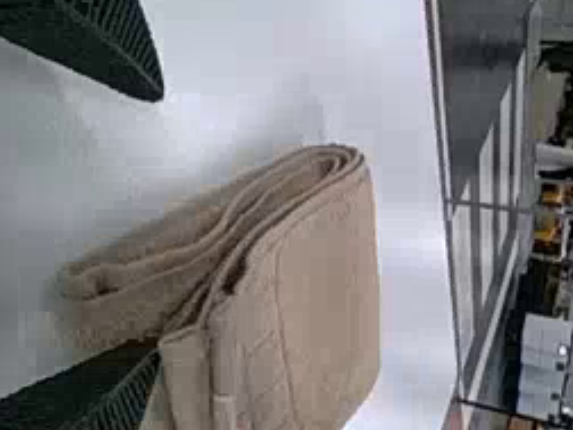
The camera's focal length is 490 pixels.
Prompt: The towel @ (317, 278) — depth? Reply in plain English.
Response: It's about 27.9 centimeters away.

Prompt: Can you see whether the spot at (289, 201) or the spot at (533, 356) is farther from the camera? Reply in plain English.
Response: It would be the spot at (533, 356).

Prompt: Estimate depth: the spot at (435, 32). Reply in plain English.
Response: It's roughly 293.2 centimeters from the lens.

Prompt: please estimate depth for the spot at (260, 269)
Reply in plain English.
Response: It's 23.8 centimeters away.

